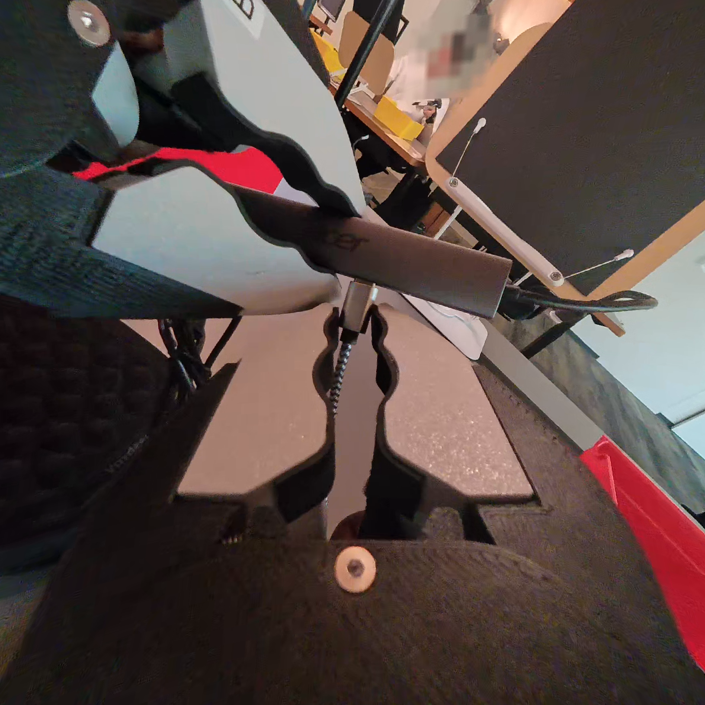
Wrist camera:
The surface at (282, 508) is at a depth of 0.071 meters.
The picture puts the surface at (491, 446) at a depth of 0.075 meters.
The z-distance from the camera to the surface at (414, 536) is 0.245 meters.
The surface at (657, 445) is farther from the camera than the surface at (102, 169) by 3.159 meters.
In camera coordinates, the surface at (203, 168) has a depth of 0.080 meters.
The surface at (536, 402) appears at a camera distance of 0.582 meters.
